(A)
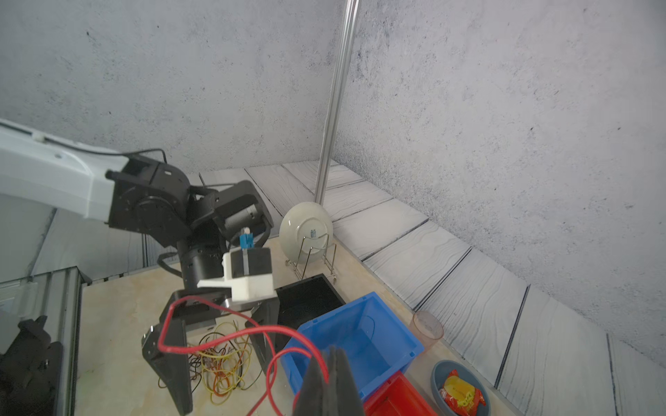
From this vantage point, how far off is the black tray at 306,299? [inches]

approximately 24.0 in

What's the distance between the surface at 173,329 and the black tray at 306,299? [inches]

approximately 15.7 in

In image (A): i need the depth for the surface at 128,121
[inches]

approximately 19.3 in

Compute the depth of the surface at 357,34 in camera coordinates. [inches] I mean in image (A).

approximately 26.2 in

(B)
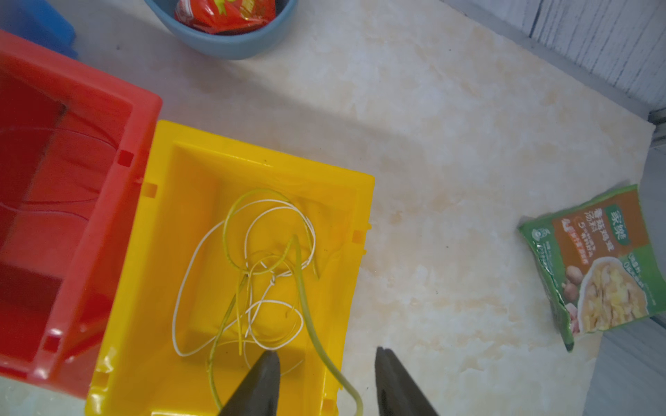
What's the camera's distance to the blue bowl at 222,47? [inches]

approximately 6.4 in

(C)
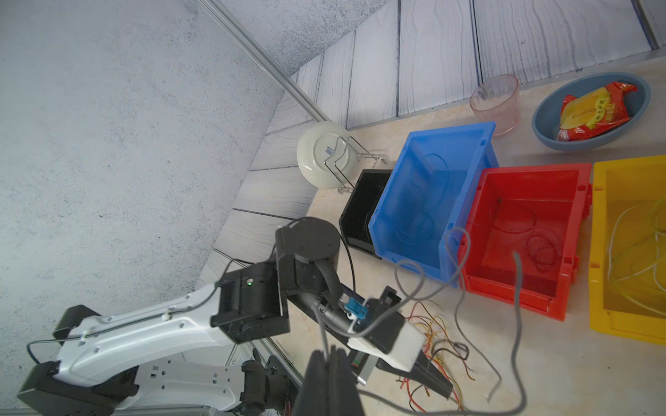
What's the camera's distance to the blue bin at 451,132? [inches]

approximately 16.0 in

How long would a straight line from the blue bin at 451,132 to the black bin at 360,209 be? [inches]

approximately 9.7 in

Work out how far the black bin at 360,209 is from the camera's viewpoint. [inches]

approximately 22.7 in

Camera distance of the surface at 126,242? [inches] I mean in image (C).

approximately 22.5 in

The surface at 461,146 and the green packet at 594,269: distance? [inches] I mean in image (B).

approximately 7.1 in

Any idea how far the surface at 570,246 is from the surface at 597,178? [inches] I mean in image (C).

approximately 3.3 in

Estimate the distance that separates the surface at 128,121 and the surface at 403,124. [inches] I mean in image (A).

approximately 24.8 in

